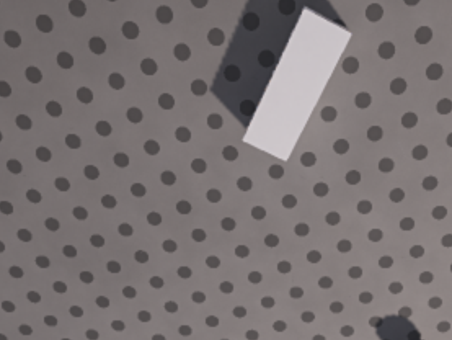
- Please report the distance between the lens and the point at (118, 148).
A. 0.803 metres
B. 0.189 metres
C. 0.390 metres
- C
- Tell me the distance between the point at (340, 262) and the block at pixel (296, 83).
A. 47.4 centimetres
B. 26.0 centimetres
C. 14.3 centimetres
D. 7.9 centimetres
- C
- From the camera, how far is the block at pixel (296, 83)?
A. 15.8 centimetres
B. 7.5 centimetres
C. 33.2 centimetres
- C
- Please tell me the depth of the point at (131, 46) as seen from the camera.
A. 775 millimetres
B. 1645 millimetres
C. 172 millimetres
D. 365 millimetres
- D
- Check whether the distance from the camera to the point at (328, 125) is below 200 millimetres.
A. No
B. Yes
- A
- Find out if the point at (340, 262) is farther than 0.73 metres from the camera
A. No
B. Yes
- A
